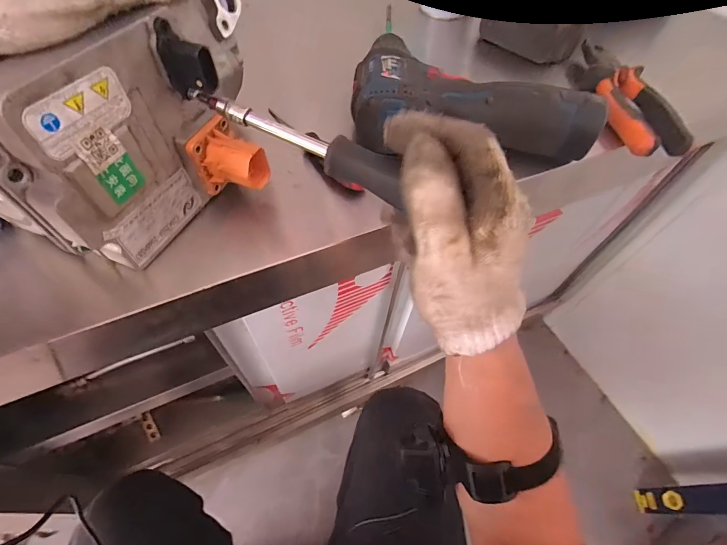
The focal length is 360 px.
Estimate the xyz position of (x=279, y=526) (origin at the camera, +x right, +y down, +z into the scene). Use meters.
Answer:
(-0.183, 0.553, 0.775)

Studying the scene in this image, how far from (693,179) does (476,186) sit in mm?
670

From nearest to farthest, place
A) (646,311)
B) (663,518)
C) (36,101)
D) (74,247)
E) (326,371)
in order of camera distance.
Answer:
(36,101) → (74,247) → (326,371) → (663,518) → (646,311)

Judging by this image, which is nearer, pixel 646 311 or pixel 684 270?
pixel 684 270

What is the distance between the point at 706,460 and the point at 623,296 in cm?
61.1

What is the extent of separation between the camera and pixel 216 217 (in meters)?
0.279

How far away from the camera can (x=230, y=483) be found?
799 mm

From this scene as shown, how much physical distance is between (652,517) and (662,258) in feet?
2.628

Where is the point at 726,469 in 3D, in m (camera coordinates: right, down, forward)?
(0.809, 0.439, 0.794)

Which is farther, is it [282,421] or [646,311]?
[646,311]

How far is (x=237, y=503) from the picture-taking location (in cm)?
78.3

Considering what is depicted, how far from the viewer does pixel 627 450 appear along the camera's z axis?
2.753 ft

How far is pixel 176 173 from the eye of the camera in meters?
0.238

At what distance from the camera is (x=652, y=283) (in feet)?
3.901

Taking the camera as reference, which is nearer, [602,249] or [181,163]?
[181,163]

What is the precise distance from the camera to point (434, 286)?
191 mm

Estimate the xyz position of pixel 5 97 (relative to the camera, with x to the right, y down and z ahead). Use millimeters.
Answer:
(-146, -71, 146)

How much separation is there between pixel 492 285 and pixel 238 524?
855 mm

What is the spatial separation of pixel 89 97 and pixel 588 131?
337mm

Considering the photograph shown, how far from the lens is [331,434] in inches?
34.15

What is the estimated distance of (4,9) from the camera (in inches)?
5.79

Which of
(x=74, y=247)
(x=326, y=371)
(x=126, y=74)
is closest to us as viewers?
(x=126, y=74)

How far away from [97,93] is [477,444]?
1.035 ft
